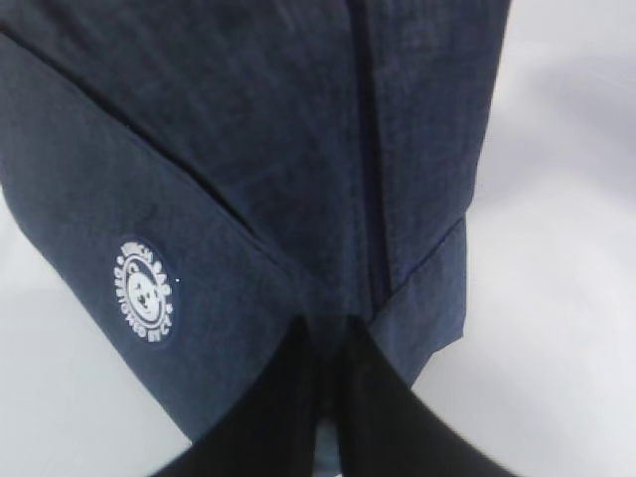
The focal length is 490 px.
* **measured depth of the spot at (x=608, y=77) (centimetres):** 36
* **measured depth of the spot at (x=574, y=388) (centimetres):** 22
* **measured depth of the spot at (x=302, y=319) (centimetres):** 12
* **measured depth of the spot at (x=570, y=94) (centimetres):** 35
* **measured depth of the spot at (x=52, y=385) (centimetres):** 23
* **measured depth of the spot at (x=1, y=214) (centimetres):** 29
